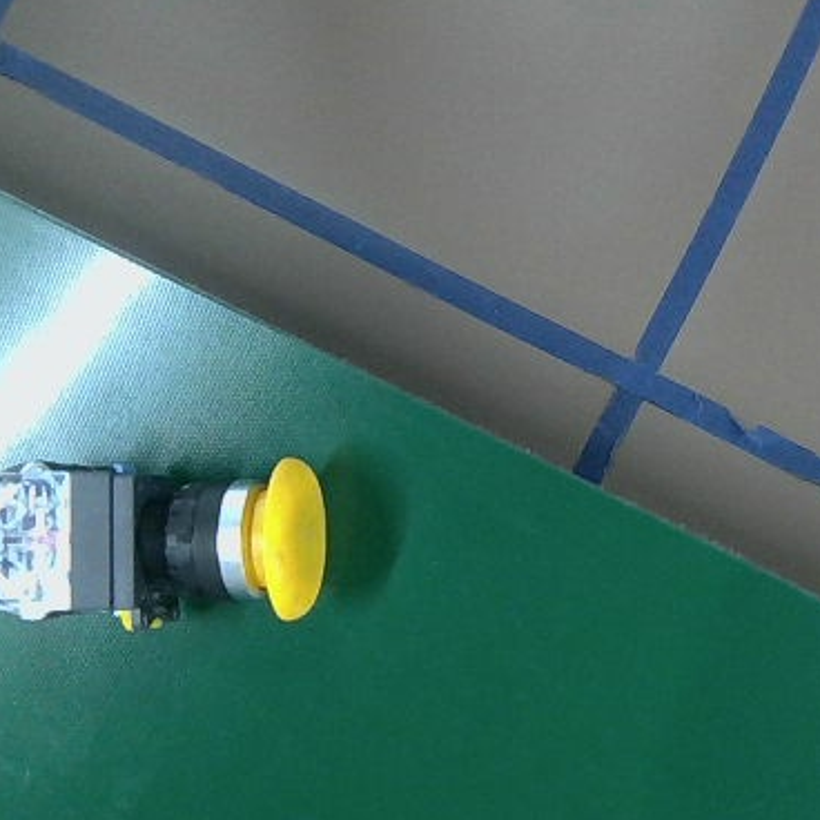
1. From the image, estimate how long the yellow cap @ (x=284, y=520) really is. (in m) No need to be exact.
0.04
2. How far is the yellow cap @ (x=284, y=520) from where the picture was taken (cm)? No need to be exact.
24
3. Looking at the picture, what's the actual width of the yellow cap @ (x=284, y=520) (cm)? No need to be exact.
2
